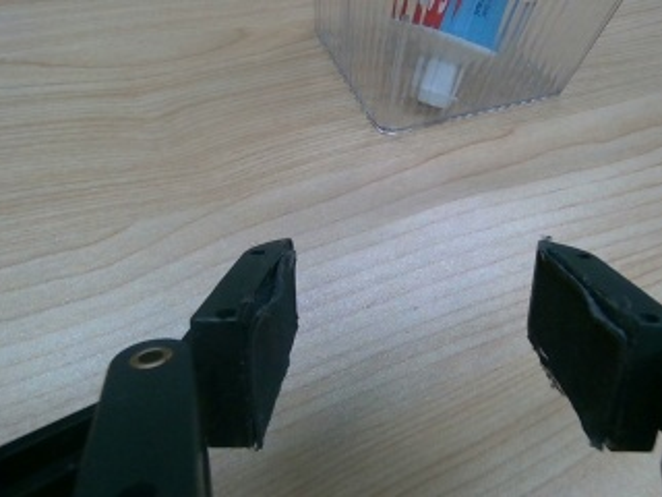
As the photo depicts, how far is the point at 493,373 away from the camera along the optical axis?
5.29 inches

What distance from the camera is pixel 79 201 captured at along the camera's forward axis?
0.520 ft

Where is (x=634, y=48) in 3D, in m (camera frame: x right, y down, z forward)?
(0.165, -0.109, 0.229)

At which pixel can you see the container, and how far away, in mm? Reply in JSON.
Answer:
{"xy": [460, 63], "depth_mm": 160}

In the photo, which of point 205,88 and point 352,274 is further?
point 205,88

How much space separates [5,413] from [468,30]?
6.99 inches

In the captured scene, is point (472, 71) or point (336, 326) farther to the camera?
point (472, 71)

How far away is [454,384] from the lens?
13.2 cm

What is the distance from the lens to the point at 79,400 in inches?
4.96

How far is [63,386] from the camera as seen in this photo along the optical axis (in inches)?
5.03

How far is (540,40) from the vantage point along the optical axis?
0.544 ft

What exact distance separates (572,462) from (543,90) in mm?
155

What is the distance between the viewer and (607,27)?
0.238 m

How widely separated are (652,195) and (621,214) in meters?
0.021

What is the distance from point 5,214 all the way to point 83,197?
0.076 feet

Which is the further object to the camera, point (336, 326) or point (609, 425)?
point (336, 326)

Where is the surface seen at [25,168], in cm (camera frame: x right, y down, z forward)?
(-10.5, -2.7, 16.4)

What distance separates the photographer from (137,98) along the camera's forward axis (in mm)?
185
